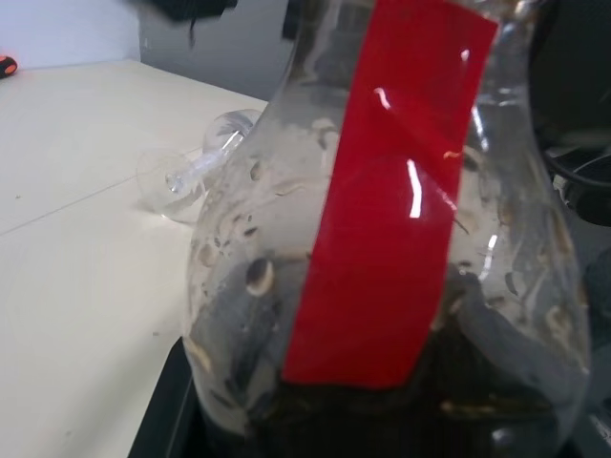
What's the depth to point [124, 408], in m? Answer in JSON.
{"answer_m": 0.182}
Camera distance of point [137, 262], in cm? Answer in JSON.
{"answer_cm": 27.2}
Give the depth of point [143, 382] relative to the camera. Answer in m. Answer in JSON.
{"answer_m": 0.195}
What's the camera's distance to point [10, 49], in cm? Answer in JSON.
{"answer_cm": 57.5}
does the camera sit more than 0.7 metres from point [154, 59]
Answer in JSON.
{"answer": true}
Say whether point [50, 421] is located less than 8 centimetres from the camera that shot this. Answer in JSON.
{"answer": false}
